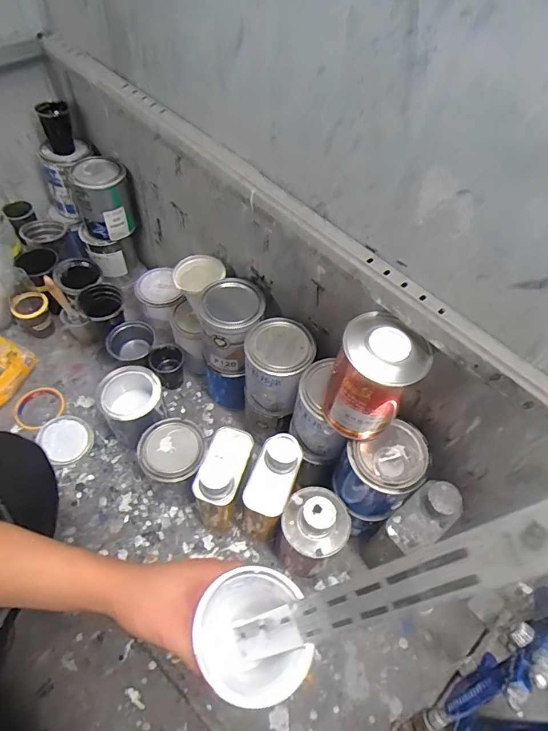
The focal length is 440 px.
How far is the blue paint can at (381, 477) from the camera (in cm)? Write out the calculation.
Opposite edges: (344, 503), (419, 430)
True size ≈ 15.1 cm
Size in pixels = √((419 − 344)² + (503 − 430)²) = 105 px
Depth = focal length × true size / size in pixels = 440 × 15.1 / 105 = 63.3 cm
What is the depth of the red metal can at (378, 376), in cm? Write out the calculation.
Opposite edges: (406, 326), (330, 426)
True size ≈ 15.5 cm
Size in pixels = √((406 − 330)² + (426 − 326)²) = 126 px
Depth = focal length × true size / size in pixels = 440 × 15.5 / 126 = 54.1 cm
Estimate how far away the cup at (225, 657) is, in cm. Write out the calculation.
Opposite edges: (253, 565), (253, 709)
True size ≈ 12.4 cm
Size in pixels = 709 − 565 = 144 px
Depth = focal length × true size / size in pixels = 440 × 12.4 / 144 = 37.9 cm
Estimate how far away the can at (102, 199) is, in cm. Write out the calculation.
Opposite edges: (94, 156), (111, 242)
True size ≈ 18.5 cm
Size in pixels = √((111 − 94)² + (242 − 156)²) = 88 px
Depth = focal length × true size / size in pixels = 440 × 18.5 / 88 = 92.5 cm
